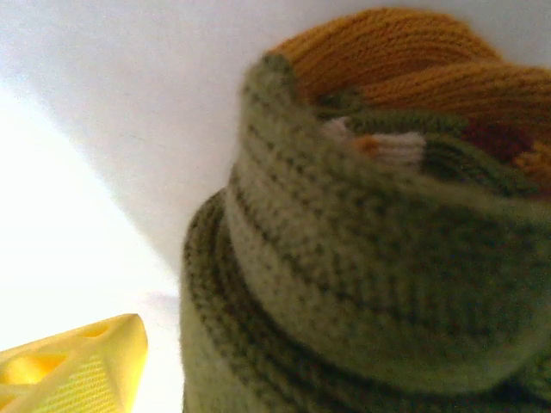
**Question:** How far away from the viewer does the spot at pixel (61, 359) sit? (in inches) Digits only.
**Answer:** 2.8

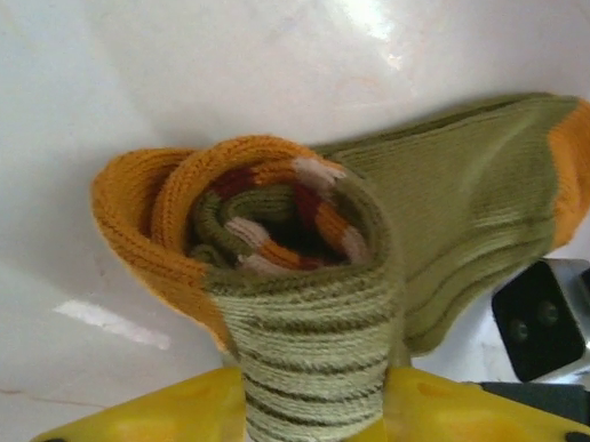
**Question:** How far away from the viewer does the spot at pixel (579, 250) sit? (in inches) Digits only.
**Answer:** 9.1

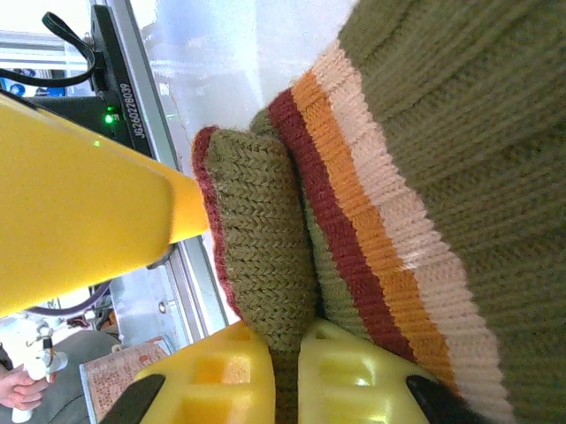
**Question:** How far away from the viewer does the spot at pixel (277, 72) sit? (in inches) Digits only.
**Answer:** 3.8

